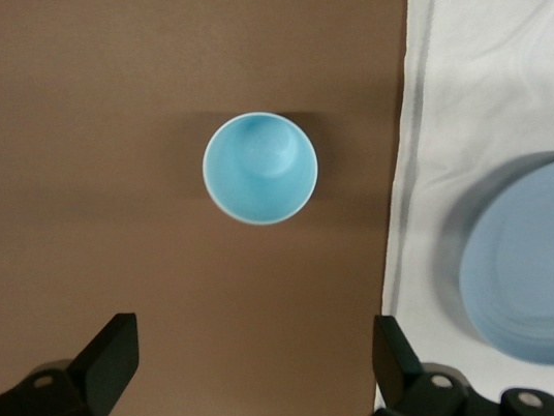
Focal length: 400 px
[request] What is the remaining forward travel for the fingers to reach the small light-blue blue cup @ (x=259, y=156)? Reply in plain English.
[reply] The axial distance from the jaws to the small light-blue blue cup @ (x=259, y=156) is 7.4 inches.
[request] Measure how far the small light-blue blue cup @ (x=259, y=156) sits above or below the gripper's centerline in the wrist view. Reply in plain English.
[reply] The up/down offset of the small light-blue blue cup @ (x=259, y=156) from the tool axis, in the gripper's own frame, is 2.8 inches up.
[request] How far do the arm's fingertips sit from the blue plate @ (x=535, y=255)? Reply in plain English.
[reply] The Euclidean distance from the gripper fingertips to the blue plate @ (x=535, y=255) is 12.1 inches.
